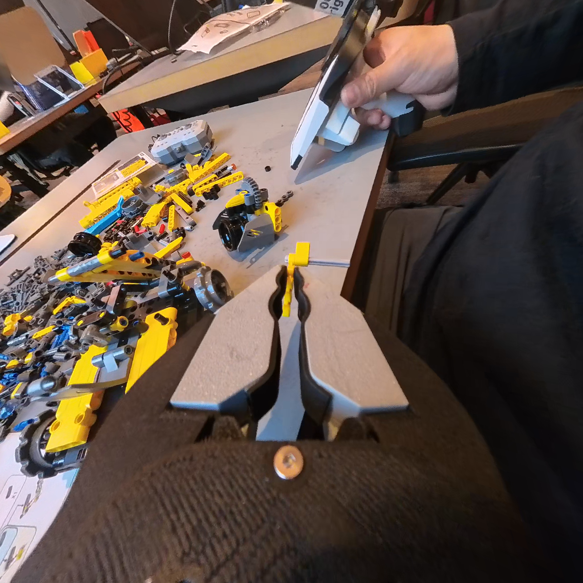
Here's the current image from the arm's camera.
Between the grey battery box seen at 181,138 and the grey axle seen at 329,261, the nearer to the camera turns out to be the grey axle.
In camera coordinates, the spot at pixel 150,320 has a depth of 0.171 metres.
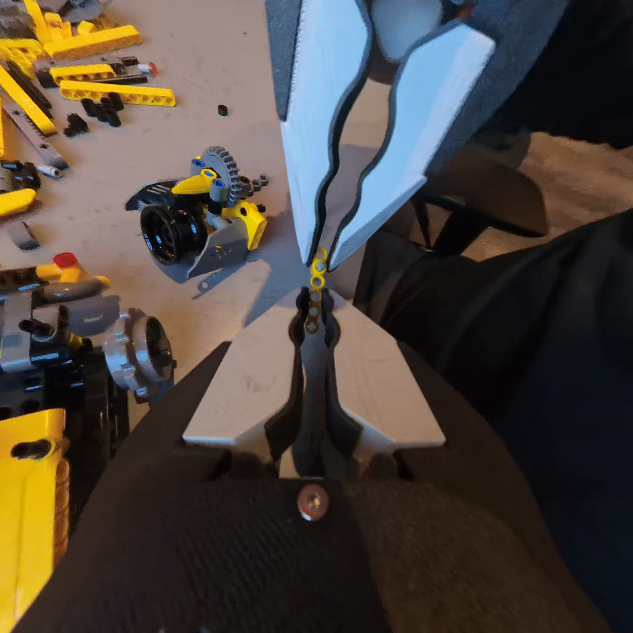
Between the spot at pixel 455,171 and the bigger model seen at 51,359, the nearer to the camera turns out to be the bigger model seen at 51,359.
In camera coordinates, the spot at pixel 193,105 has a depth of 0.213 metres.
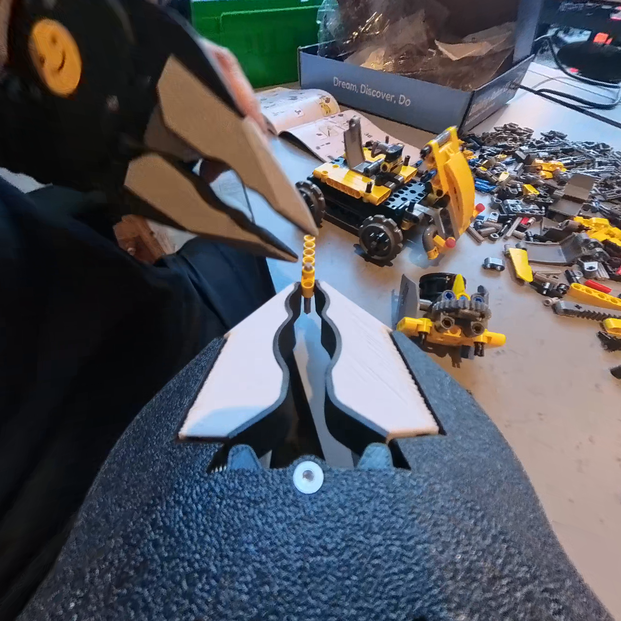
Between the small geared sub-assembly seen at 450,319 and the spot at pixel 523,161, the nearer to the camera turns out to be the small geared sub-assembly seen at 450,319.
In camera coordinates, the open booklet seen at 302,111 has a depth of 0.403 metres.
